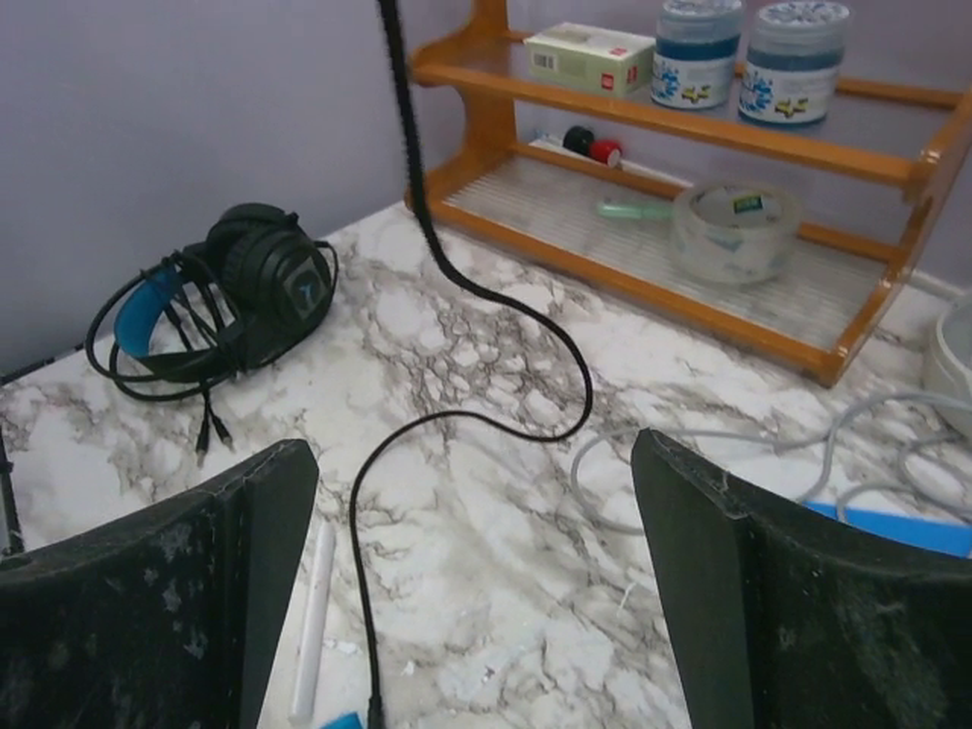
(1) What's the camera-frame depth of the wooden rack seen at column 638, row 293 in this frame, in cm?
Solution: Roughly 53.2 cm from the viewpoint.
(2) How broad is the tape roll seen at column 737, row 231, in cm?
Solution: That'd be about 10.6 cm.
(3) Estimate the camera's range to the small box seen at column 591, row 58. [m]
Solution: It's roughly 0.509 m from the lens.
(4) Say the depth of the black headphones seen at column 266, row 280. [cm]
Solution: 51.0 cm from the camera.
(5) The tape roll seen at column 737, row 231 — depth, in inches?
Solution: The depth is 20.1 in.
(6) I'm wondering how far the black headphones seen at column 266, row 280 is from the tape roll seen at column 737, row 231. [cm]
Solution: Roughly 40.7 cm in a straight line.
